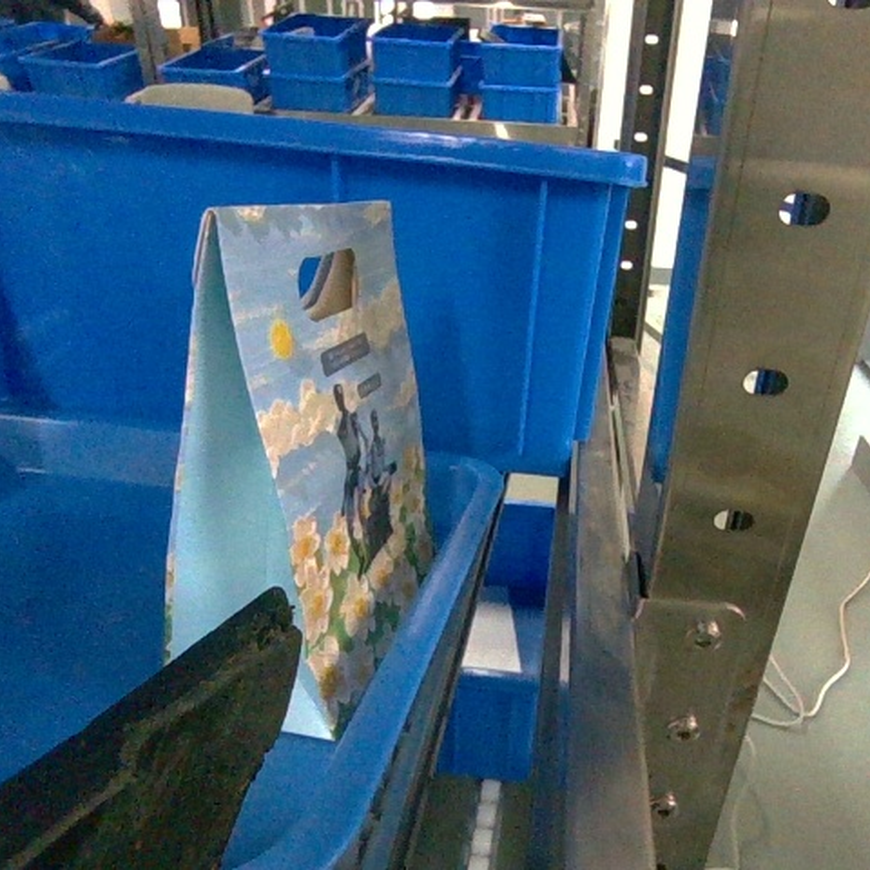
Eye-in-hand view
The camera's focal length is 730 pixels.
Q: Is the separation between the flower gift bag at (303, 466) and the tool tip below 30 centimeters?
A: Yes
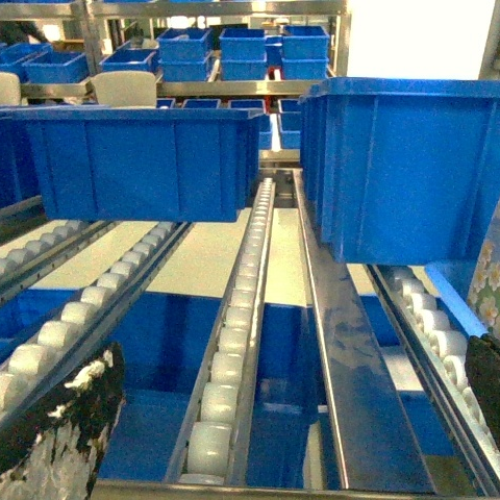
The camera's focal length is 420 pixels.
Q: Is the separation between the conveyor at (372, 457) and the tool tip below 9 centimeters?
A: No
